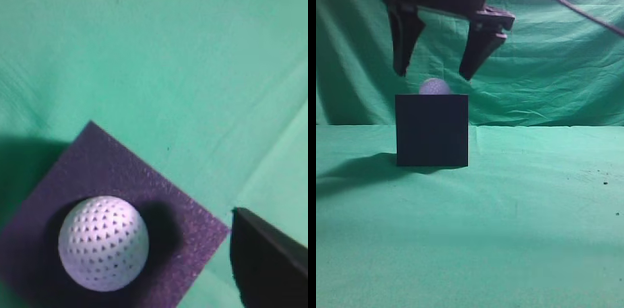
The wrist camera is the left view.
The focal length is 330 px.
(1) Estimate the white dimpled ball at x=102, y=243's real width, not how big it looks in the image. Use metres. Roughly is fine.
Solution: Looks like 0.04 m.
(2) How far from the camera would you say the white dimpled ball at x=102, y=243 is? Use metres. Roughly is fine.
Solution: That's 0.14 m.
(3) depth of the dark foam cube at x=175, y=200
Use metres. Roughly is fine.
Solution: It's 0.16 m away.
